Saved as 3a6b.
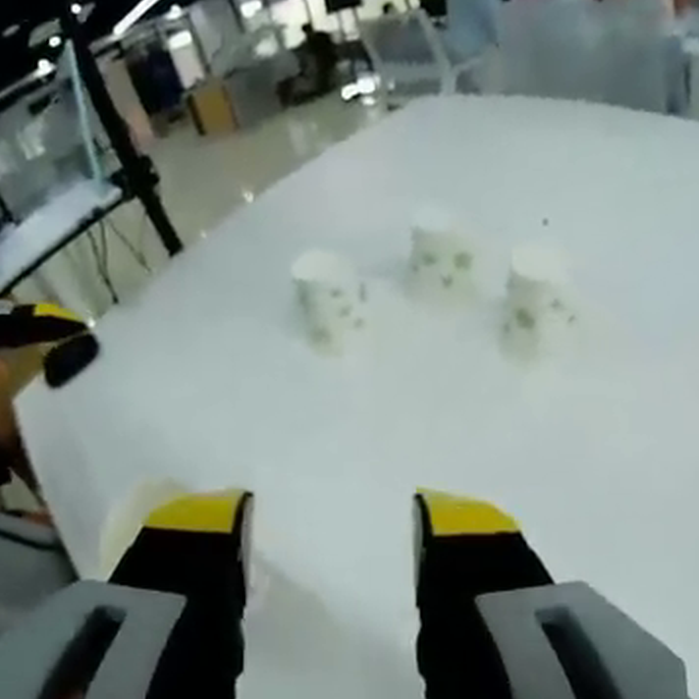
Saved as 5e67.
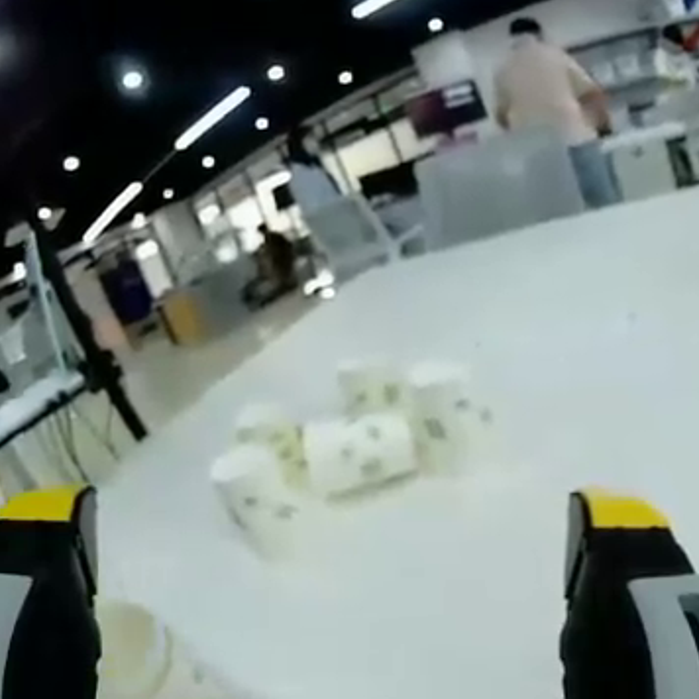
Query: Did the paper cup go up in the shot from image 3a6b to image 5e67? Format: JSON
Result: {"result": "no"}
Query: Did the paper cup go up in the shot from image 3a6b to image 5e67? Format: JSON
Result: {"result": "no"}
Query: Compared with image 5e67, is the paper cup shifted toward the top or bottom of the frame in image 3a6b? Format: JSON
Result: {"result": "top"}
